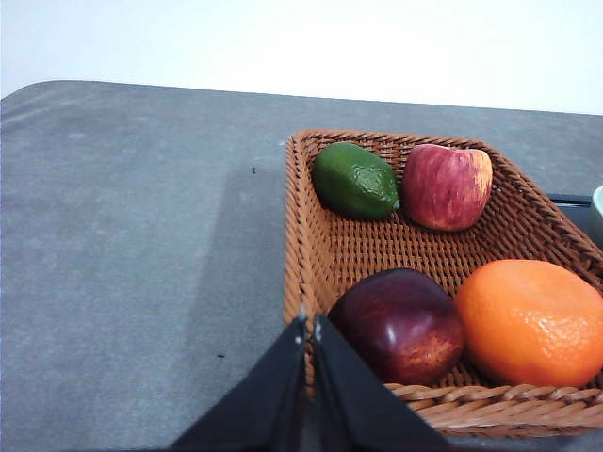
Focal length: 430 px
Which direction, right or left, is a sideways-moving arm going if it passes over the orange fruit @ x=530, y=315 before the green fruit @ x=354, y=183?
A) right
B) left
B
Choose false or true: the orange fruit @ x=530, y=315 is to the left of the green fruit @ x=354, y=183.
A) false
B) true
A
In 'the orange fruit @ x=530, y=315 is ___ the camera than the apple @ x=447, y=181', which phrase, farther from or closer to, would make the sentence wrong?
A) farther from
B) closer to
A
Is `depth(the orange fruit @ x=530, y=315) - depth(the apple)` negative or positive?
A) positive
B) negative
B
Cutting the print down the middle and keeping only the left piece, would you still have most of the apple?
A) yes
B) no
B
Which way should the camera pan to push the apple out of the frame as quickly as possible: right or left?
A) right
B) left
B
